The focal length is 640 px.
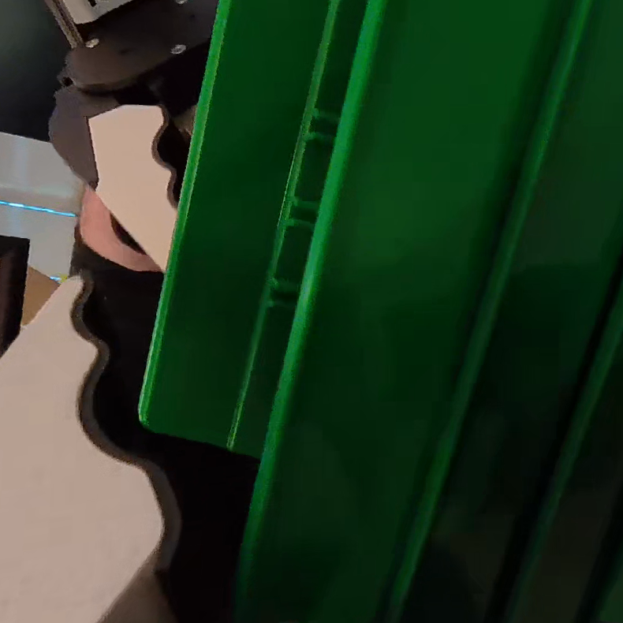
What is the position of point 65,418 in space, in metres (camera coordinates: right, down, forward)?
(-0.031, 0.014, 0.094)

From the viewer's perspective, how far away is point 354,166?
0.095 meters

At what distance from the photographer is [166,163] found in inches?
9.17

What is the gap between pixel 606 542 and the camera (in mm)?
131

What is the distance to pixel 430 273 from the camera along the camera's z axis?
0.336 feet

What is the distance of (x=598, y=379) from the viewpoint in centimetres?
11.4

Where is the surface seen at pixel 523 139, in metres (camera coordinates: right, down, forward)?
(0.034, -0.028, 0.097)

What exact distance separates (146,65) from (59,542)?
0.215 meters

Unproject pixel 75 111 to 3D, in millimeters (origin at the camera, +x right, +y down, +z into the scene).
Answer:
(-81, -73, 256)

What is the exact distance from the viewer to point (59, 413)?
9.5 centimetres

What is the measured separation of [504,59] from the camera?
9.2 cm

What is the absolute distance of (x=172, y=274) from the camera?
194 mm

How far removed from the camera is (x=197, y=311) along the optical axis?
198 millimetres
